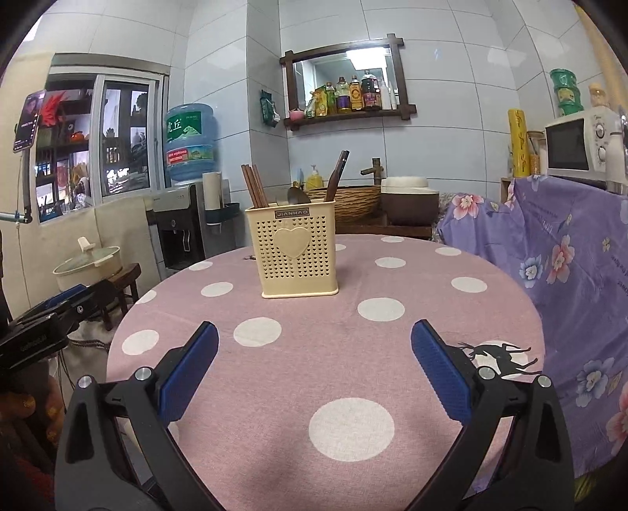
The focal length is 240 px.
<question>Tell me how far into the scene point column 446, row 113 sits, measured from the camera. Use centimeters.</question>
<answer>It's roughly 102.3 cm from the lens.</answer>
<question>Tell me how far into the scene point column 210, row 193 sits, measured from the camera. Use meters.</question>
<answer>0.957 m, roughly.</answer>
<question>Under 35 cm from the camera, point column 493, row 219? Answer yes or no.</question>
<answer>no</answer>
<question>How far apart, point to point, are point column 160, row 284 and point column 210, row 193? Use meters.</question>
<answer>Just about 0.572 m.</answer>
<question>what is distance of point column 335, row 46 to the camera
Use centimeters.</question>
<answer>104.2 cm, roughly.</answer>
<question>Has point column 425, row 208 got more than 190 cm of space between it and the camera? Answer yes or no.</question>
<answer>no</answer>
